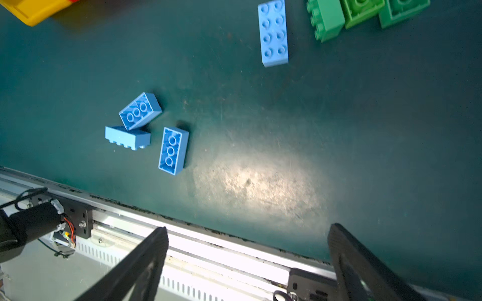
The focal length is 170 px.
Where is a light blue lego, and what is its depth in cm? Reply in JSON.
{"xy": [143, 110], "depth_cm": 26.7}
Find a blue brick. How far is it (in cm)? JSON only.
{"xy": [176, 136], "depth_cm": 25.8}
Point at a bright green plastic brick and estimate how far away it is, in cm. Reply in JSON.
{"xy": [325, 9], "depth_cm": 17.6}
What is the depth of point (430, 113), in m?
0.185
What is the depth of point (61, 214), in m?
0.355
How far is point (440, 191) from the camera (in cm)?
19.0
